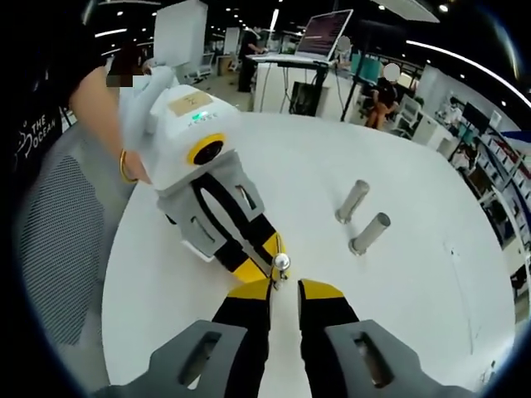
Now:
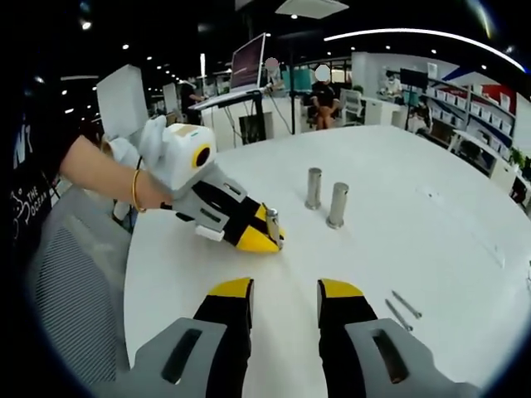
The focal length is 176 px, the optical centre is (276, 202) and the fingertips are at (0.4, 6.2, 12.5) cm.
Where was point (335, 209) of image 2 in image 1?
[366, 237]
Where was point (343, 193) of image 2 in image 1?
[382, 226]
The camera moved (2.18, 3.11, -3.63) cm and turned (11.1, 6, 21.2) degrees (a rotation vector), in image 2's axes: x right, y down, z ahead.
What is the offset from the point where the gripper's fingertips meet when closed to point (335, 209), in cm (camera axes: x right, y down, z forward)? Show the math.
In image 1: (366, 237)
Lens distortion: significant, but it mostly cancels in the depth
Without the rotation = (366, 237) rotated by (-11.1, -6, -21.2) degrees = (360, 239)
Parallax in y = 239 - 209 = 30 px
Pixels from centre = 239 - 202 = 37 px
Depth = (focal length * move down - pixels from centre * move ahead) / parallax = (176 * 3.11 - 37 * (-3.63)) / 30 = (547.36 - (-134.31)) / 30 = 681.67 / 30 = 22.7 cm
Right of the camera ≈ 7.9 cm
Down from the camera ≈ 0.9 cm
From the fingertips = (right, down, depth) - fingertips = (7.9, 0.9, 22.7) - (0.4, 6.2, 12.5) = (7.5, -5.3, 10.2) cm
Would closing now pinch that exact spot? no
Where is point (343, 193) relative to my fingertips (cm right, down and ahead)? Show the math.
In image 1: (382, 226)
Lens distortion: significant, but it mostly cancels in the depth
Without the rotation = (382, 226) rotated by (-11.1, -6, -21.2) degrees = (368, 223)
Parallax in y = 223 - 193 = 30 px
Pixels from centre = 223 - 202 = 21 px
Depth = (focal length * move down - pixels from centre * move ahead) / parallax = (176 * 3.11 - 21 * (-3.63)) / 30 = (547.36 - (-76.23)) / 30 = 623.59 / 30 = 20.8 cm
Right of the camera ≈ 8.4 cm
Down from the camera ≈ -1.1 cm
From the fingertips = (right, down, depth) - fingertips = (8.4, -1.1, 20.8) - (0.4, 6.2, 12.5) = (8.0, -7.3, 8.3) cm
Would closing now pinch that exact spot? no
